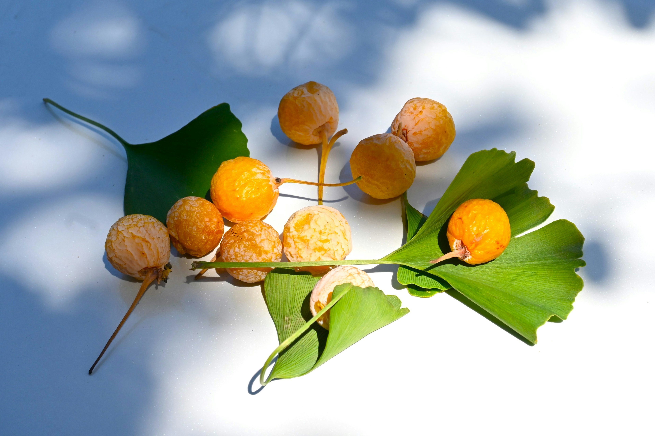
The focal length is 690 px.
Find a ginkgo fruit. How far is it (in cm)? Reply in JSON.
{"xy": [137, 255], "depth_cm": 24.6}
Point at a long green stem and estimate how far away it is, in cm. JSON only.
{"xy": [285, 265], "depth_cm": 24.0}
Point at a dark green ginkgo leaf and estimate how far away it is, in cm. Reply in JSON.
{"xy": [177, 159], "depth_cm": 28.7}
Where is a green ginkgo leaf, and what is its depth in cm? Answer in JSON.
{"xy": [505, 276], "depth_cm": 24.7}
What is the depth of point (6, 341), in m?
0.256
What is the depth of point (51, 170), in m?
0.308
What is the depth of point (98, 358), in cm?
24.4
